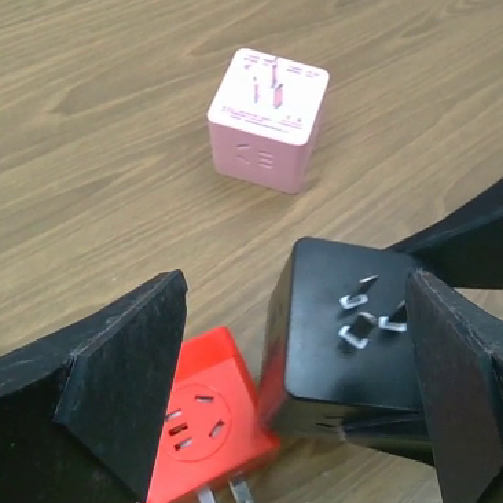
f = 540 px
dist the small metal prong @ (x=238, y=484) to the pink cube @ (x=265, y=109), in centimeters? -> 19.7 cm
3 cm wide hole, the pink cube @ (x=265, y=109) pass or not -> no
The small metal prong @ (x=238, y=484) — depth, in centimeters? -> 23.8 cm
